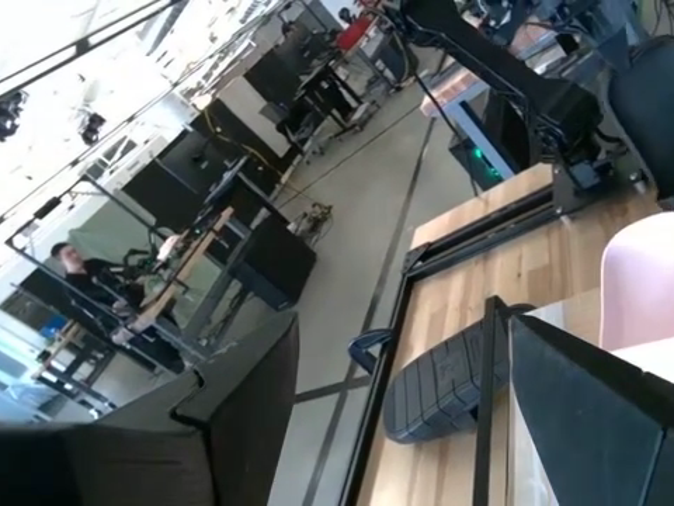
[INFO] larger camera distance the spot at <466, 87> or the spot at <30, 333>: the spot at <30, 333>
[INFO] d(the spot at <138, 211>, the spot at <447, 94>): 2.96 metres
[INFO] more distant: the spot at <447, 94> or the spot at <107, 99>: the spot at <107, 99>
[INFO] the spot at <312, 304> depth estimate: 3.59 metres
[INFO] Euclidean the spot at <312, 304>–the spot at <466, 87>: 2.23 metres
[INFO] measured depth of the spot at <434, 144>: 4.05 metres
